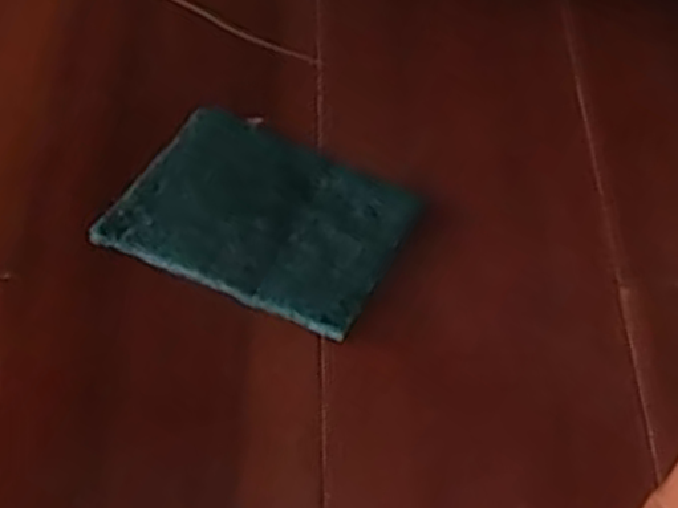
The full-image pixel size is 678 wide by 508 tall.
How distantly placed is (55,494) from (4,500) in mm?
18

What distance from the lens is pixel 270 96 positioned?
1.530 ft

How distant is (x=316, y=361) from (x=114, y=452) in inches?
3.29

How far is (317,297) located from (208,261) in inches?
1.90

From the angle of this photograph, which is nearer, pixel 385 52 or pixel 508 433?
pixel 508 433

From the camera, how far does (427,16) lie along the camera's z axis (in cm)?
51.7

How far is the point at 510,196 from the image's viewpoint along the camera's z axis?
44.1cm

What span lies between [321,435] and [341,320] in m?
0.05

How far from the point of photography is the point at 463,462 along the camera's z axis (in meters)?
0.37

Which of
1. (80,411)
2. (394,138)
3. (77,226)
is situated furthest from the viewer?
(394,138)

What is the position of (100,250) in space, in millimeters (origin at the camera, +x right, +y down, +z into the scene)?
(-99, -2, 410)

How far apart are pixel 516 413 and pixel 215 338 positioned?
12.2 cm

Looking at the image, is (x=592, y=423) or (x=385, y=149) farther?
(x=385, y=149)

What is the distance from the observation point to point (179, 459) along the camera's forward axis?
1.184 ft

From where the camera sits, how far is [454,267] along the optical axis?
1.353ft

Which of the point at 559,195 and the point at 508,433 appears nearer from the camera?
the point at 508,433

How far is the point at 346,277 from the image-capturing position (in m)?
0.40

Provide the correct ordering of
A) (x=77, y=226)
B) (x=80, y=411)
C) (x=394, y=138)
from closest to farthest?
(x=80, y=411) < (x=77, y=226) < (x=394, y=138)

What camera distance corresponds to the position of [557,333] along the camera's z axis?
1.310ft

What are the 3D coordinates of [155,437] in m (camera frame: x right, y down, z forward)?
(-0.068, 0.068, 0.365)

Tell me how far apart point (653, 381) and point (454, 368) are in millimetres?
81

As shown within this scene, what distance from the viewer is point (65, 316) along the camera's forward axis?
1.289 ft

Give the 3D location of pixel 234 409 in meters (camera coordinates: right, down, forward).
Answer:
(-0.040, 0.059, 0.373)
